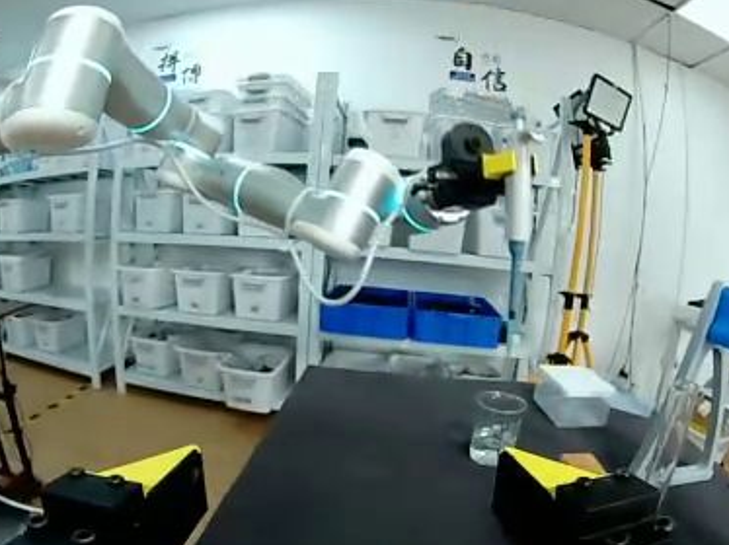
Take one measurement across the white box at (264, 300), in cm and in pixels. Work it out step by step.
Real size: about 24.7 cm
Edges: (264, 271), (264, 320)
Apparent size = 320 - 271 = 49 px
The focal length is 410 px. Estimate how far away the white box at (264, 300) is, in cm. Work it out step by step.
Distance = focal length * real size / apparent size = 410 * 24.7 / 49 = 206.7 cm
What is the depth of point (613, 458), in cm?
47.3
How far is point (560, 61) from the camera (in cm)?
206.7
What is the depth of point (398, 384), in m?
0.753
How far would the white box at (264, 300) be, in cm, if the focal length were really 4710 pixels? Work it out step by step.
Distance = focal length * real size / apparent size = 4710 * 24.7 / 49 = 2374.2 cm
